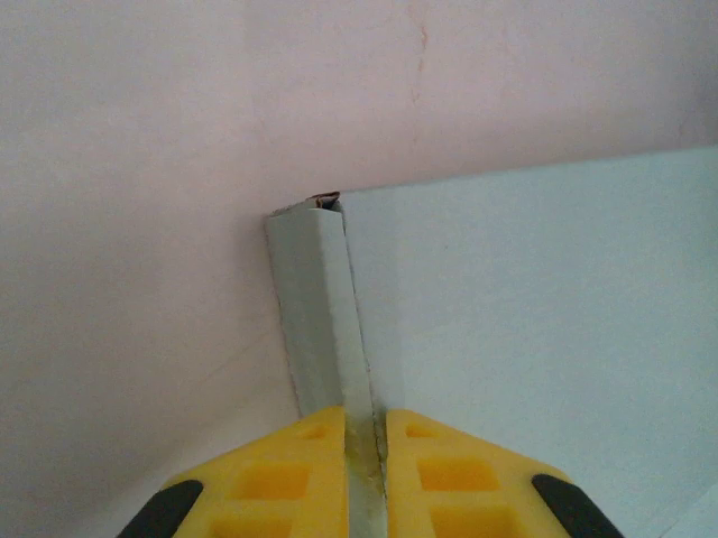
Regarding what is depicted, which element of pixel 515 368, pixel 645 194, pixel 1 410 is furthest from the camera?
pixel 645 194

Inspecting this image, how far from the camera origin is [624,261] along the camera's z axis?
0.14 meters

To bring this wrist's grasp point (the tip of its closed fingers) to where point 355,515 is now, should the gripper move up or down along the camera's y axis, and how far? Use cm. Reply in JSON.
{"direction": "down", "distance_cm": 2.0}

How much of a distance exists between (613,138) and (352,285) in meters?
0.16

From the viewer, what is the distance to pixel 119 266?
0.09 m

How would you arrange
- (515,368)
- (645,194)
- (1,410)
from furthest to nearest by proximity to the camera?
(645,194), (515,368), (1,410)

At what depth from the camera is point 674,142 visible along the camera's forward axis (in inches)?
8.38

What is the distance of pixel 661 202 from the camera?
5.89 inches

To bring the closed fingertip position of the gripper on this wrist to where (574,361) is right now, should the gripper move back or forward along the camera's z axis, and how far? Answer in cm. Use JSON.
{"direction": "forward", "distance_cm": 3.5}

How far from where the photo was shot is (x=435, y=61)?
13.4 centimetres

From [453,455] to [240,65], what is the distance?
95 millimetres

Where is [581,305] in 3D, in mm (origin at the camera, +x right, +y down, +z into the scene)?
(65, 11, 128)

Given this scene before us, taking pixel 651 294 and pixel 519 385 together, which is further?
pixel 651 294

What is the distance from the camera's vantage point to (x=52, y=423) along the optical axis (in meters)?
0.09

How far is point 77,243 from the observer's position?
0.290 feet

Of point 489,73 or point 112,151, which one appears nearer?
point 112,151

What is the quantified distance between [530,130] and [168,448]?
150mm

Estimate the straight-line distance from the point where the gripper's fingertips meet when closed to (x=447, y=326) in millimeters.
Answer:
29

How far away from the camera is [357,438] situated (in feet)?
0.30

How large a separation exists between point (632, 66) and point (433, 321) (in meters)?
0.17

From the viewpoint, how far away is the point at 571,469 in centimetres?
13.4

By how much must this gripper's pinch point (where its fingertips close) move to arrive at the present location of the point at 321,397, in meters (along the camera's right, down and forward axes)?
(-0.010, -0.005, 0.008)

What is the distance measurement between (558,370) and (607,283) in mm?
33

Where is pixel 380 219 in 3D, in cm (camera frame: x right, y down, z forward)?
(0.4, -1.0, 9.0)

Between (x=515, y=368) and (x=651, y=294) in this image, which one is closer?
(x=515, y=368)

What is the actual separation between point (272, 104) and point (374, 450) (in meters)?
0.08

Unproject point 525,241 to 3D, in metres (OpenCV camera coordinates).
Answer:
(0.043, -0.007, 0.113)
